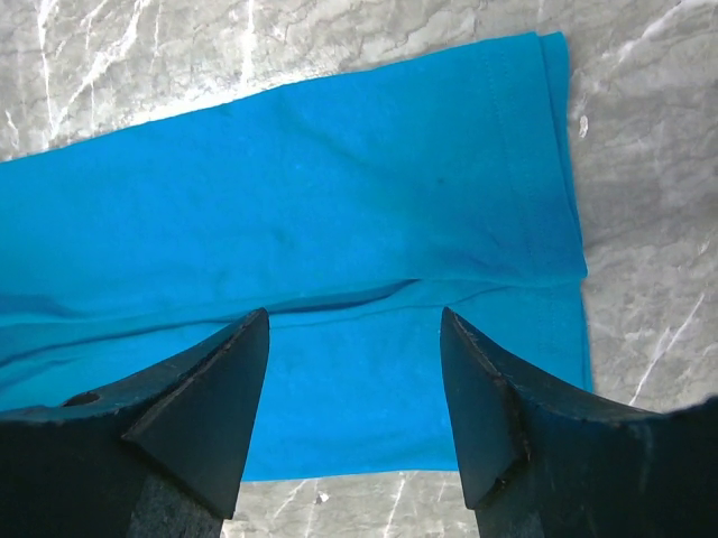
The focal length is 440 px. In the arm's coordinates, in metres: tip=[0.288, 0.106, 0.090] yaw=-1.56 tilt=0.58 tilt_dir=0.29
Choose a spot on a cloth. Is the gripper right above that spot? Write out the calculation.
Cloth: at (355, 204)
Going straight down, the gripper lands at: (386, 254)
Error right in the picture ~ -0.016 m
Error up in the picture ~ 0.024 m
Picture right, in the arm's axes = (cos(yaw), sin(yaw)) = (cos(-1.56), sin(-1.56)) = (0.011, -1.000)
Picture up, in the arm's axes = (-sin(yaw), cos(yaw)) = (1.000, 0.011)
Move = error right * picture right + error up * picture up = -0.016 * (0.011, -1.000) + 0.024 * (1.000, 0.011) = (0.024, 0.016) m
Goal = tip + move = (0.288, 0.106) + (0.024, 0.016) = (0.312, 0.122) m
Distance to move = sqrt(0.024**2 + 0.016**2) = 0.029 m
Lined up (within 0.02 m)? 0.029 >= 0.02, so no
